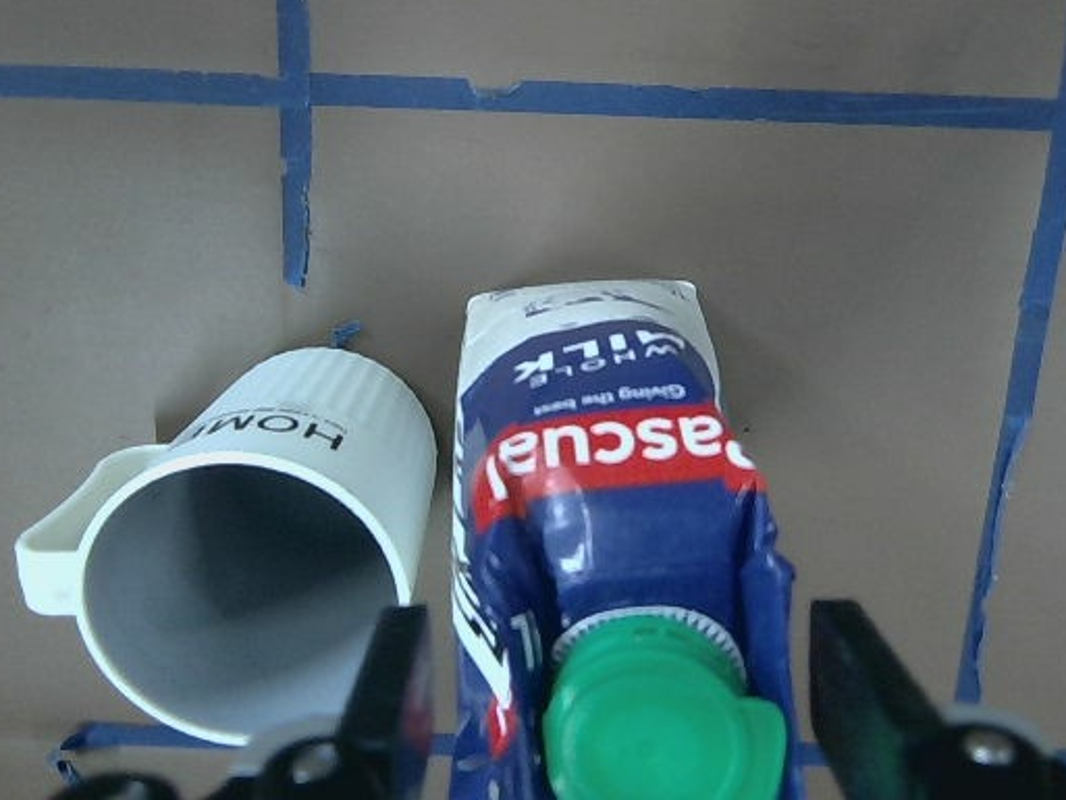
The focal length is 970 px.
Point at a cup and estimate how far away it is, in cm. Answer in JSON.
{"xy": [271, 530], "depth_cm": 33.2}
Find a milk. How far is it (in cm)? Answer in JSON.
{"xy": [597, 404], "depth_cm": 16.9}
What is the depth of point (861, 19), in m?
0.296
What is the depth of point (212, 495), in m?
0.316
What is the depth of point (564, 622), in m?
0.150
